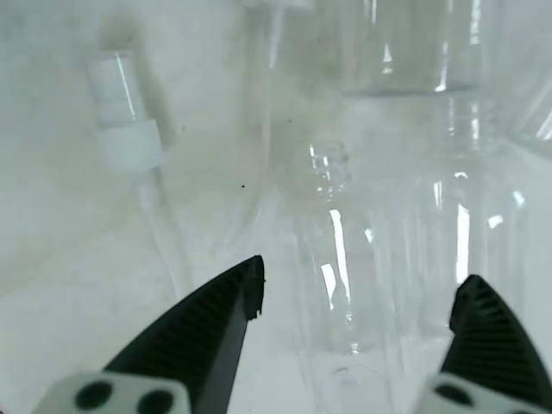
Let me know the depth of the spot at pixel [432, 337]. 17.0 cm.
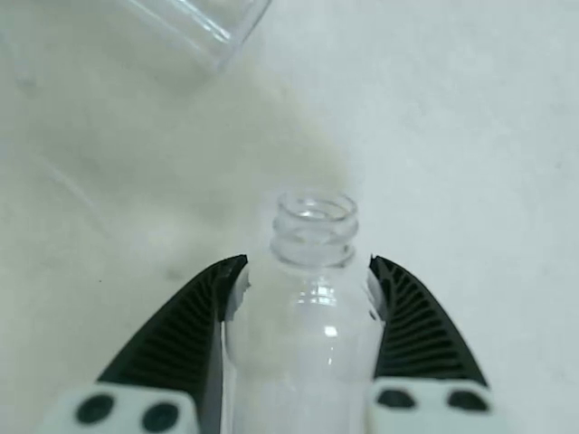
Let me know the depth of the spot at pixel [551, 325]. 15.3 cm.
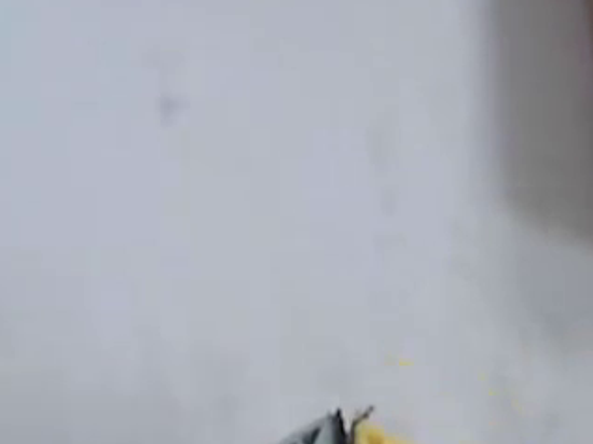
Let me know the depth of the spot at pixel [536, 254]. 24.3 cm.
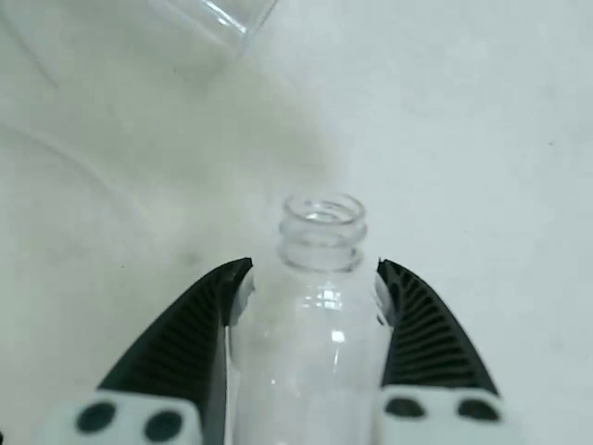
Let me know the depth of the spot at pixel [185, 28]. 12.5 cm.
